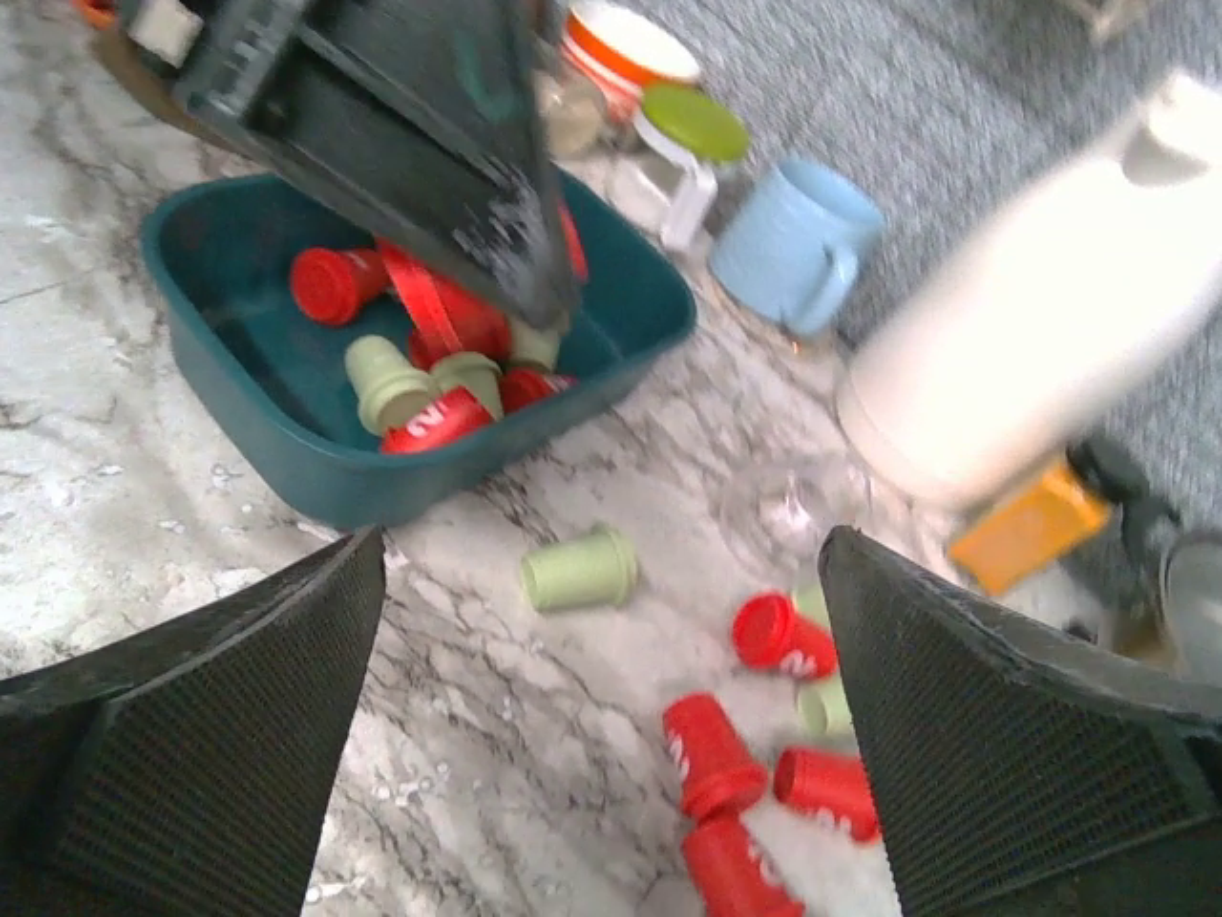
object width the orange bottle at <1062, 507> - 4 centimeters
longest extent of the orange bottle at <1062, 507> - 11 centimeters
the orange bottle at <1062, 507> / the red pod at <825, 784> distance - 21 centimeters
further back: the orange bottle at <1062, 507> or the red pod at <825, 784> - The orange bottle
